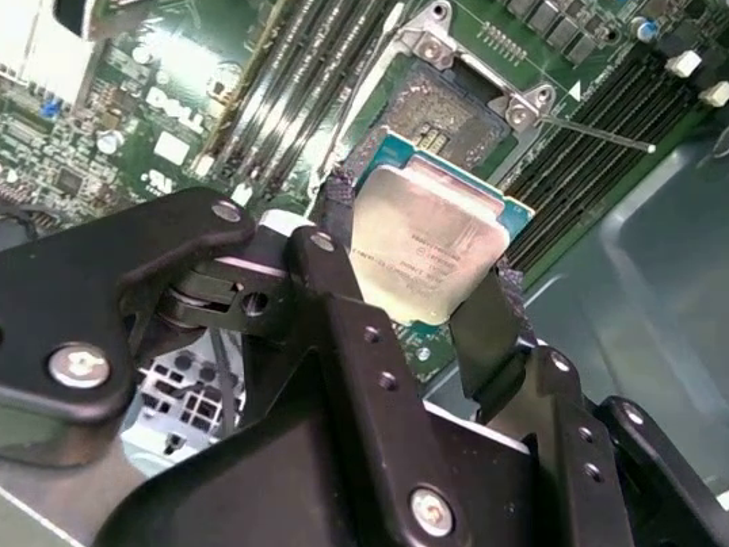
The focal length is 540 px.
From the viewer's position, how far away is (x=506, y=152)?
241mm

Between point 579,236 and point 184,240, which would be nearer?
point 184,240

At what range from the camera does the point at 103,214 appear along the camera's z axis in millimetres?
272

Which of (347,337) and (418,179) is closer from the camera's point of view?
(347,337)

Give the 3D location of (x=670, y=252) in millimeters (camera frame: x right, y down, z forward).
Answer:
(122, -8, 212)

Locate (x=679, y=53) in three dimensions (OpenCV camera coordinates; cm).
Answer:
(11.8, -8.3, 20.0)

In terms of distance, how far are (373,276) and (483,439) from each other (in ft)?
0.23

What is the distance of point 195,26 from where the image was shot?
0.22m

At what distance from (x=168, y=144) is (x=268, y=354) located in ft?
0.58

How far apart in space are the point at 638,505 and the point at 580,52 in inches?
6.98

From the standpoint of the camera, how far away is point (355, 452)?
2.63 inches

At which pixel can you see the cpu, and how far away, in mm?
(435, 222), 140 mm

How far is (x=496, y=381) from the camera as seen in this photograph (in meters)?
0.13

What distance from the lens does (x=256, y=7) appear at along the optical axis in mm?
216

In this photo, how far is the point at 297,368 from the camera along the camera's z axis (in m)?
0.09

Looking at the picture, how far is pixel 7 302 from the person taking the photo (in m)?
0.06

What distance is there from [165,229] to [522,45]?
18.0cm

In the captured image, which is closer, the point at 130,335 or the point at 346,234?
the point at 130,335
